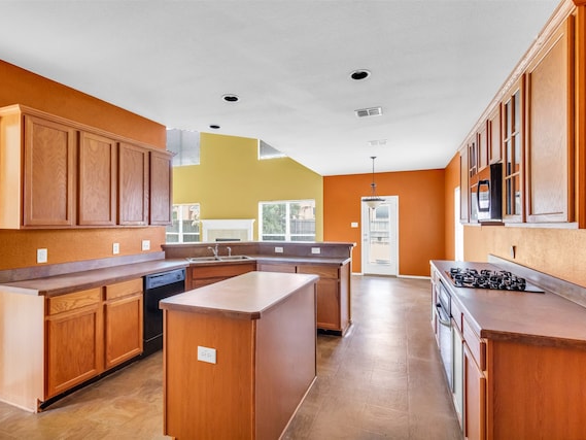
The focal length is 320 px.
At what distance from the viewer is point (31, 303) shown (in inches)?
86.0

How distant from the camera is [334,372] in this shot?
9.45ft

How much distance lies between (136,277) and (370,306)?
3.54 m

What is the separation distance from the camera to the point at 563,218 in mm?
1491

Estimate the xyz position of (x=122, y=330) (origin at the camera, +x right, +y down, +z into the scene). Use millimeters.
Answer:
(-1529, 983, 2778)

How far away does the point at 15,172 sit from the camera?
7.41 feet

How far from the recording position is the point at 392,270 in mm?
7534

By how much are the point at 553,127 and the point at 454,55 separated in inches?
40.0

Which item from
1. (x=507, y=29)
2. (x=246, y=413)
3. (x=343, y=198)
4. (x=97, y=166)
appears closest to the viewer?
(x=246, y=413)

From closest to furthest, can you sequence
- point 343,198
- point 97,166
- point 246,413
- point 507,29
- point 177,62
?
point 246,413, point 507,29, point 177,62, point 97,166, point 343,198

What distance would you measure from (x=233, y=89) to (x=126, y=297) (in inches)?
83.0

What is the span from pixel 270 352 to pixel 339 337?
2087 millimetres

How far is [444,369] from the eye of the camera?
9.47 feet

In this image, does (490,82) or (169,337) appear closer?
(169,337)

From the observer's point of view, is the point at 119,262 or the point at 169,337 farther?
the point at 119,262

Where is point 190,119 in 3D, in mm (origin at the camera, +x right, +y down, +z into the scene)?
(-1209, -1181, 3673)

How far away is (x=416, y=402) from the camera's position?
95.9 inches

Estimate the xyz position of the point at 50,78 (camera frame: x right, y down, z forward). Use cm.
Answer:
(-213, -124, 270)

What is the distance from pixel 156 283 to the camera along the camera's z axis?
10.3ft

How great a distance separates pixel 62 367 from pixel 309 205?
6.46 m

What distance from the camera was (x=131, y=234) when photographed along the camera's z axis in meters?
3.55

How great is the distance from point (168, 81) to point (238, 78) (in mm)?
632

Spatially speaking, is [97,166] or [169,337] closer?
[169,337]
